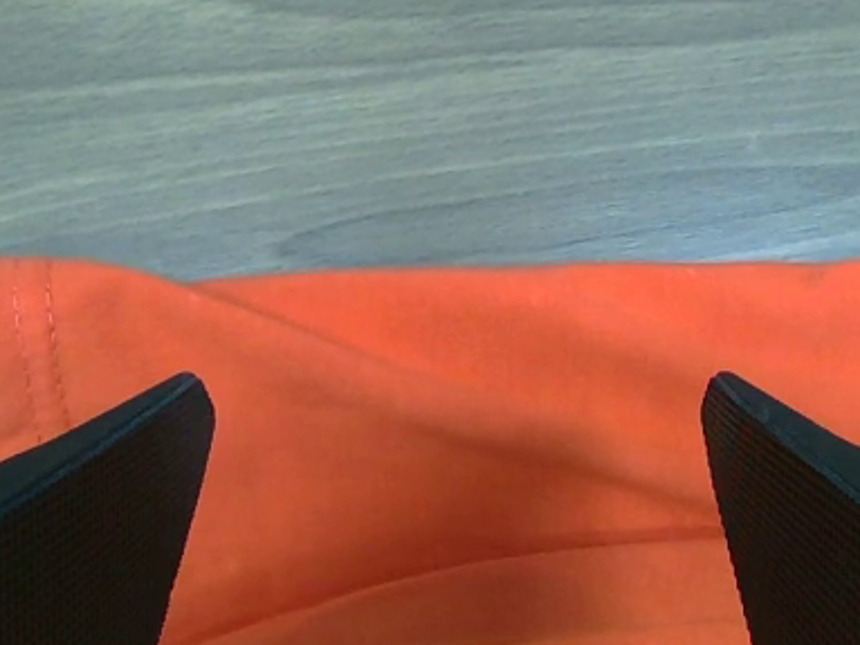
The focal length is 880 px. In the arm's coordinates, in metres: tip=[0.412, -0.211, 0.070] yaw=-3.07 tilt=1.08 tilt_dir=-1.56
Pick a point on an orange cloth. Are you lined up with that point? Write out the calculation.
Orange cloth: at (454, 598)
Where the gripper would land if lowered vertically: (436, 411)
Gap right in the image: about 0.004 m
Gap up in the image: about -0.039 m
Image right, in the arm's axes = (cos(yaw), sin(yaw)) = (cos(-3.07), sin(-3.07)) = (-0.997, -0.072)
Image up, in the arm's axes = (-sin(yaw), cos(yaw)) = (0.072, -0.997)
Move = gap right * image right + gap up * image up = 0.004 * (-0.997, -0.072) + (-0.039) * (0.072, -0.997) = (-0.007, 0.039) m
Target = tip + move = (0.412, -0.211) + (-0.007, 0.039) = (0.405, -0.172) m
Distance to move = sqrt((-0.007)^2 + 0.039^2) = 0.040 m
Lined up (within 0.02 m)? 0.040 >= 0.02, so no
